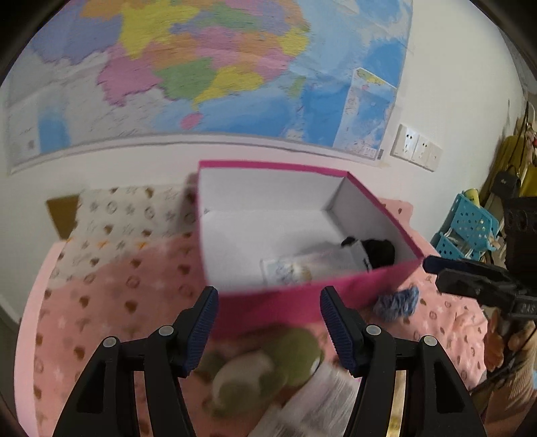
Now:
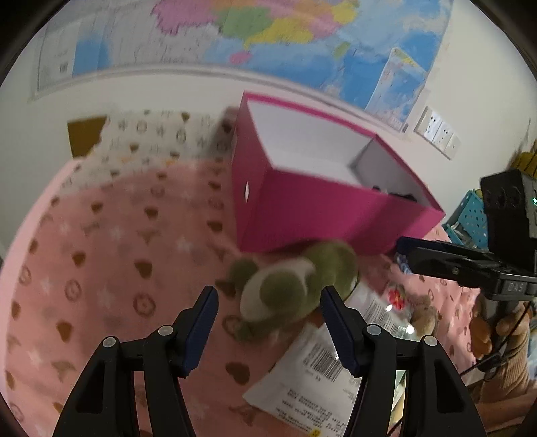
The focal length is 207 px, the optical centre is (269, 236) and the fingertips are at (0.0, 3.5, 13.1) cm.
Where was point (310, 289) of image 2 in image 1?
[265, 387]
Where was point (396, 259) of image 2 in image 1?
[375, 311]
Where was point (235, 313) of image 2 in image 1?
[209, 398]
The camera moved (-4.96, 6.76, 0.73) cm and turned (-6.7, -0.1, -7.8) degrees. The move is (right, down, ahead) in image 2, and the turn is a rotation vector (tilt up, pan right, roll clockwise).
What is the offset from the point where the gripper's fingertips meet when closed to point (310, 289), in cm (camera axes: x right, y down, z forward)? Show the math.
In image 1: (265, 387)
Lens distortion: too large to triangulate
Estimated depth: about 14.5 cm
Right of the camera: about 3.0 cm
Down from the camera: about 3.9 cm
From the fingertips = (right, down, depth) - fingertips = (3.0, 3.9, 14.5) - (0.0, 3.5, 13.1) = (3.0, 0.4, 1.4) cm
Would closing now pinch that exact spot? maybe
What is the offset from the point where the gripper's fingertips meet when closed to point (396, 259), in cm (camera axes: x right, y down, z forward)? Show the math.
In image 1: (375, 311)
Lens distortion: too large to triangulate
Estimated depth: about 27.6 cm
Right of the camera: about 19.6 cm
Down from the camera: about 3.6 cm
From the fingertips = (right, down, depth) - fingertips = (19.6, 3.6, 27.6) - (0.0, 3.5, 13.1) = (19.6, 0.1, 14.5) cm
Would closing now pinch that exact spot? no
